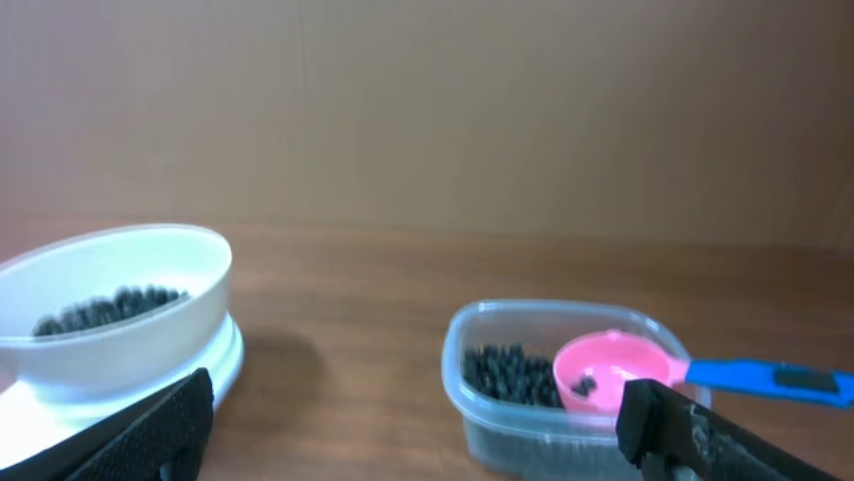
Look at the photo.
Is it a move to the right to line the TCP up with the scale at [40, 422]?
No
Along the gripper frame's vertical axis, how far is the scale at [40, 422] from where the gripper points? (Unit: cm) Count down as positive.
+16.2
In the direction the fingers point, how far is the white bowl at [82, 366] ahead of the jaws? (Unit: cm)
13.0
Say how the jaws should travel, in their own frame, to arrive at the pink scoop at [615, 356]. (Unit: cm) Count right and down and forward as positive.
+13.9, +13.5, +17.9
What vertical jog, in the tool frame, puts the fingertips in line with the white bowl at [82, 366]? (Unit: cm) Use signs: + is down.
+10.6
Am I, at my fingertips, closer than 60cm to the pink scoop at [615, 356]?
Yes
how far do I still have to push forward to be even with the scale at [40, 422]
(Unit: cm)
13.9
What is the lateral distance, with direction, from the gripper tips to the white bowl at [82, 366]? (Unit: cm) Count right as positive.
-20.6
